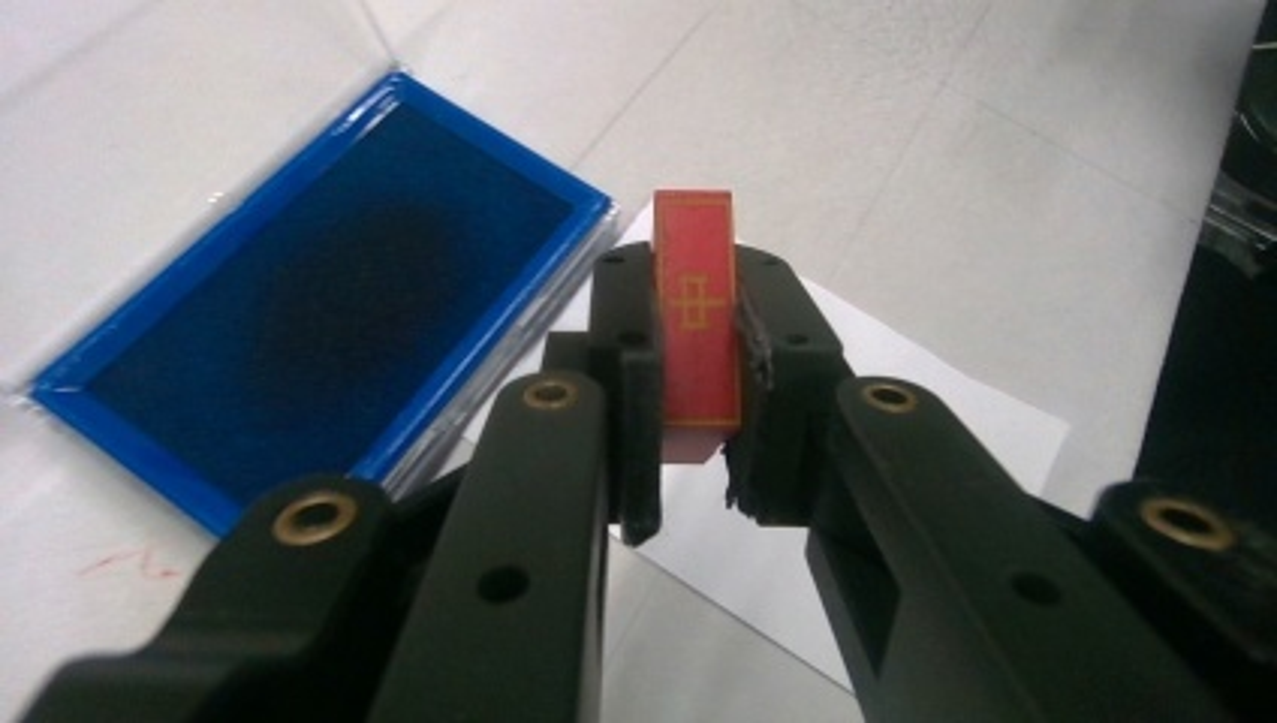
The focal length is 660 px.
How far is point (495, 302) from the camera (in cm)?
17.9
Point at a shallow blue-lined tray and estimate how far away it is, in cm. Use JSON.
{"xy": [278, 369], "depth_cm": 16.6}
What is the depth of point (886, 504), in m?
0.066
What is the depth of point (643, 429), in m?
0.087
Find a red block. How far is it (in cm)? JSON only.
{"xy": [694, 242], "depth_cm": 10.4}
